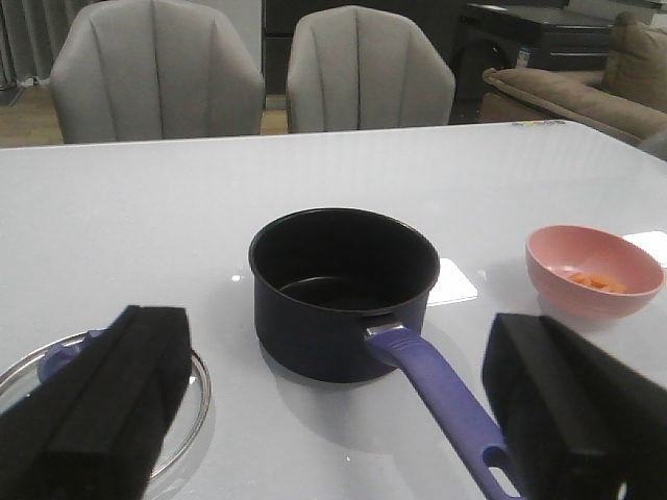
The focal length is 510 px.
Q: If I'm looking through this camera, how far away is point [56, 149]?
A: 82.1cm
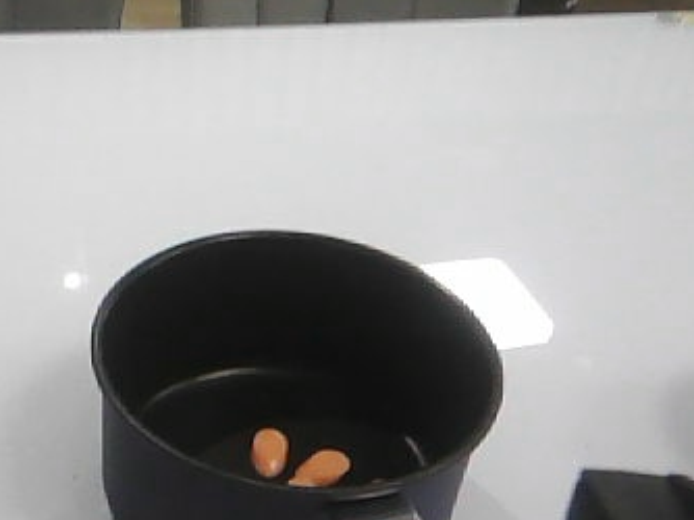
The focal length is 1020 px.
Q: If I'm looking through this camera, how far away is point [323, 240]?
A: 47.9cm
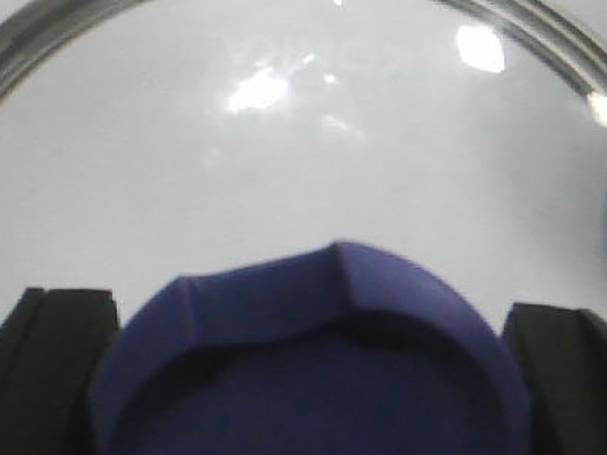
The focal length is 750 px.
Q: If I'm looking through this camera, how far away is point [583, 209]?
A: 28.5cm
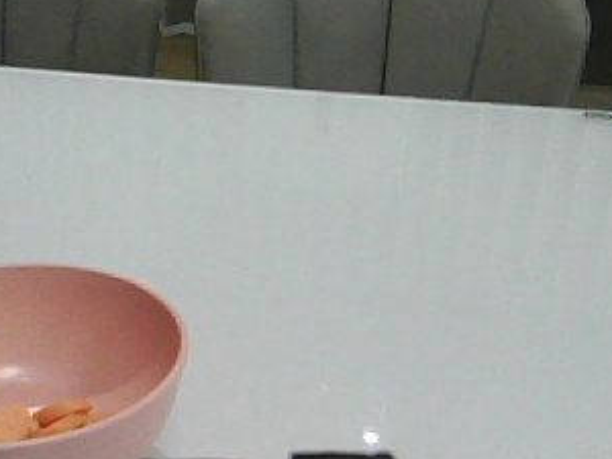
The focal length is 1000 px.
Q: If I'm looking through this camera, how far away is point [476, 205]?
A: 68.8cm
